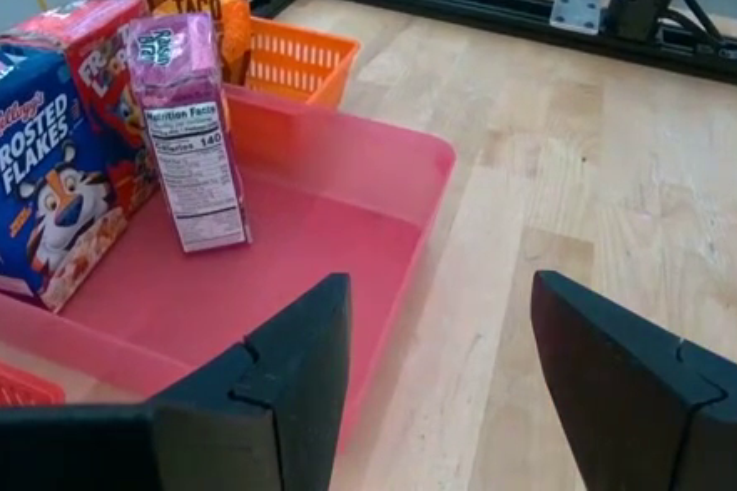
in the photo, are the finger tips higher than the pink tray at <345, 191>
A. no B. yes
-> A. no
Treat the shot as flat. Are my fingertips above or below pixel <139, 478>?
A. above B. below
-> A. above
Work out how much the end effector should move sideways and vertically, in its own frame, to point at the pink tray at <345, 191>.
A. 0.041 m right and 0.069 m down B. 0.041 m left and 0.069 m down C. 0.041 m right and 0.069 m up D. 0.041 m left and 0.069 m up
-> B. 0.041 m left and 0.069 m down
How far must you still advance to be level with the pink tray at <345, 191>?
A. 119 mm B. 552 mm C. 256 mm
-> C. 256 mm
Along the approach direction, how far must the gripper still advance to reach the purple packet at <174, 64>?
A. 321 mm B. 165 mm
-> B. 165 mm
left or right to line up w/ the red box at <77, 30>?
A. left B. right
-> A. left
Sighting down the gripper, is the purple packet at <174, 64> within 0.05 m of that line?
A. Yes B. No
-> B. No
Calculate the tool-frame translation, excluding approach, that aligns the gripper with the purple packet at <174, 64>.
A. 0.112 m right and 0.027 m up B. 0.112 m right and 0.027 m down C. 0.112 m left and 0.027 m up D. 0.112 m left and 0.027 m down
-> C. 0.112 m left and 0.027 m up
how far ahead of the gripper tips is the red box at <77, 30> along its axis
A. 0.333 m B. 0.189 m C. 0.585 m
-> B. 0.189 m
